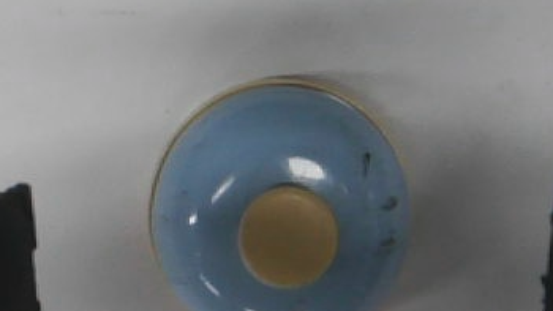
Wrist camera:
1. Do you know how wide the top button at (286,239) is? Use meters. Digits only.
0.020
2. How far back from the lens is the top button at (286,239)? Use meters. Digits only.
0.155
